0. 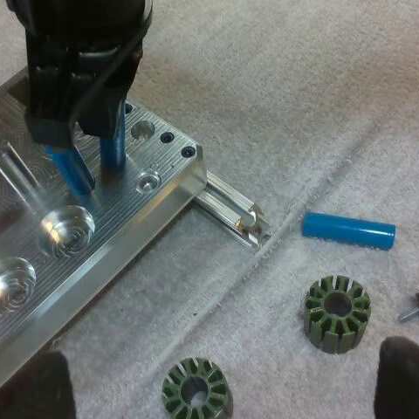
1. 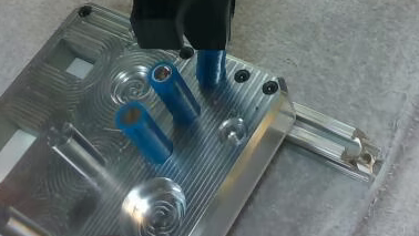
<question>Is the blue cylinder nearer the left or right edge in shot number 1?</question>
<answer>Left.</answer>
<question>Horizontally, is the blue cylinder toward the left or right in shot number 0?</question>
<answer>Right.</answer>
